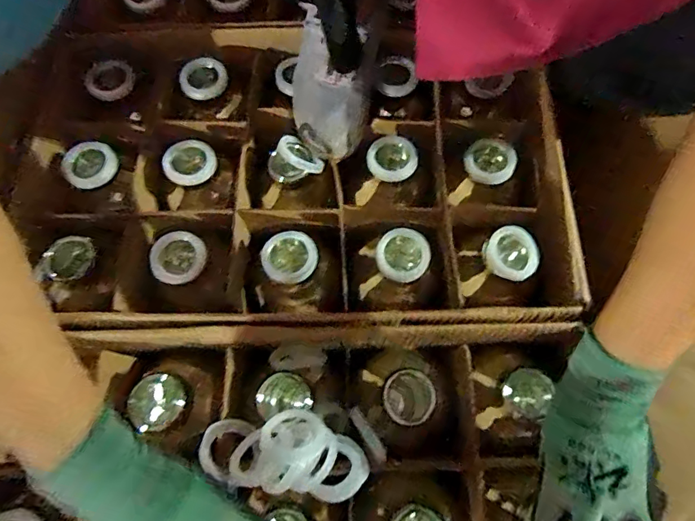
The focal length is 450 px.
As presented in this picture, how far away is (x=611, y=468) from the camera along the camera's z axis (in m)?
0.335

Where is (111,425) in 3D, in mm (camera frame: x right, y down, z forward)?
(-140, 97, 273)

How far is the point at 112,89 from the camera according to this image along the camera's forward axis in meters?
0.578

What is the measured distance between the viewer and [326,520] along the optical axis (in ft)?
1.543

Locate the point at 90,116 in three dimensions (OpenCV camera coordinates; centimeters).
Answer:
(-36.6, -20.5, 63.6)

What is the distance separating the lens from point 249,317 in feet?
1.567

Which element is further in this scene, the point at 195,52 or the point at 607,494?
the point at 195,52

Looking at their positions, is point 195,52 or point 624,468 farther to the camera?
point 195,52

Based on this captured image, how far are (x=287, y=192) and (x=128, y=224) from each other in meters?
0.195

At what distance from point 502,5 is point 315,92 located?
0.818 feet

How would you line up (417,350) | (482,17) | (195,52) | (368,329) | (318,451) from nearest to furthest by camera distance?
1. (482,17)
2. (318,451)
3. (368,329)
4. (417,350)
5. (195,52)

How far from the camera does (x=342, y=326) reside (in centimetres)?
48.1

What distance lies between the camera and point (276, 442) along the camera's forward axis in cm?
42.9

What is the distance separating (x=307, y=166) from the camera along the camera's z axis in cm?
54.6

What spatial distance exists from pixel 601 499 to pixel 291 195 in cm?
44.5

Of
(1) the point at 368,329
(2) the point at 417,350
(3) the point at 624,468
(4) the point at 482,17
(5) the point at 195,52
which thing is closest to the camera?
(3) the point at 624,468

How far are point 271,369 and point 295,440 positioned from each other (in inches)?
3.27

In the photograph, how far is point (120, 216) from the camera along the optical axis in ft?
1.779

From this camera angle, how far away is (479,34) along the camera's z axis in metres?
0.380

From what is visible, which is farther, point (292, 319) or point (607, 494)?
point (292, 319)

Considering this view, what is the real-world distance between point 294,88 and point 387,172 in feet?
0.546

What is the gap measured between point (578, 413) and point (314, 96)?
442mm

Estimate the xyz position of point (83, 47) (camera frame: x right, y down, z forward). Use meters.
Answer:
(-0.355, -0.286, 0.596)
